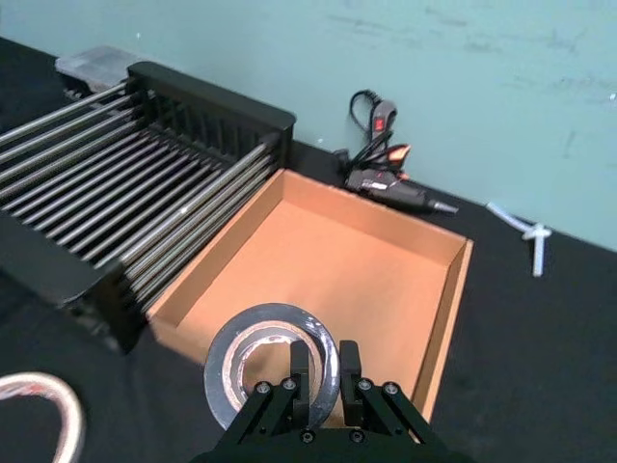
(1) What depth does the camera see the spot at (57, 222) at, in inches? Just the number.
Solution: 14.3
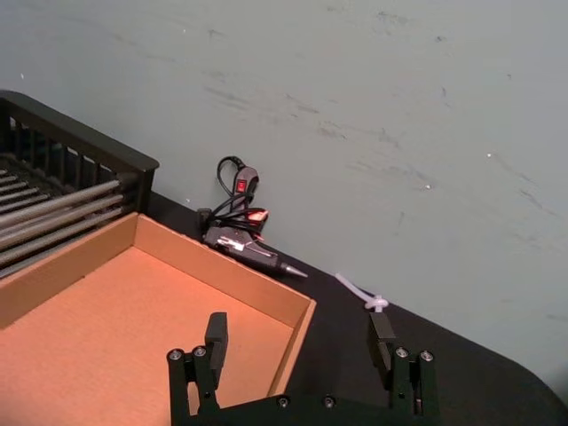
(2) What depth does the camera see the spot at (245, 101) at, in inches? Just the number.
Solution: 15.6
